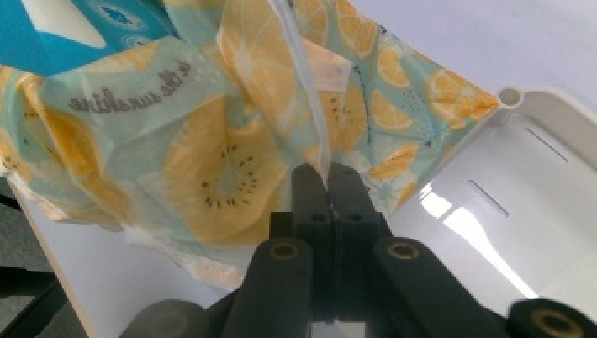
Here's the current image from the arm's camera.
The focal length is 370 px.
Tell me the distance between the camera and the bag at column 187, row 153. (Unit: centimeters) Roughly 12.1cm.
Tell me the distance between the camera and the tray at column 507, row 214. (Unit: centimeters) Roughly 25.9cm.
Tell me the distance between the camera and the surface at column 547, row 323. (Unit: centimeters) Roughly 5.5cm.
